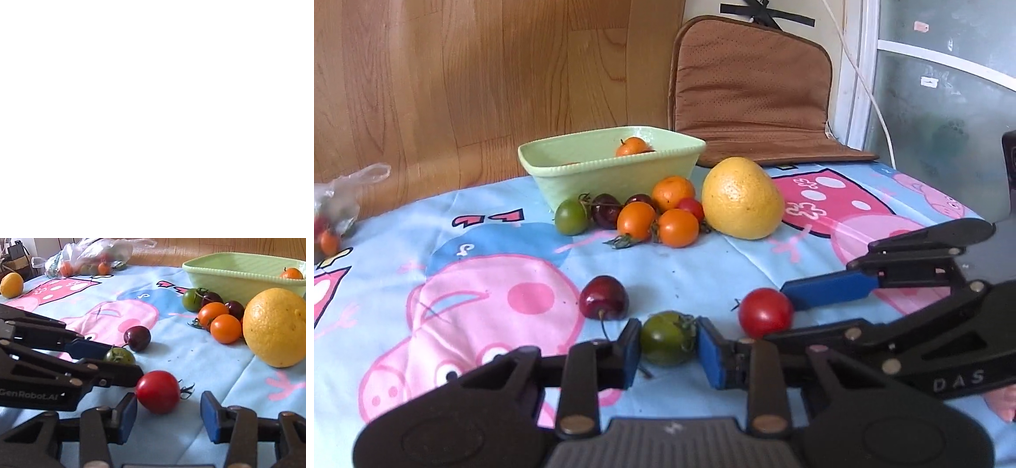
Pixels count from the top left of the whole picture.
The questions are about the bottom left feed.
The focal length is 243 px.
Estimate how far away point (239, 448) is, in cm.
6.7
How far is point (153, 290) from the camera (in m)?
0.400
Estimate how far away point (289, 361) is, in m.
0.175
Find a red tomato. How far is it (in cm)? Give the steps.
Location: (158, 391)
Endpoints: (141, 377), (176, 405)
Size in the image = sqrt((176 - 141)**2 + (405 - 377)**2) = 45 px
True size ~ 2.8 cm
Depth = focal length * true size / size in the image = 243 * 2.8 / 45 = 15.1 cm
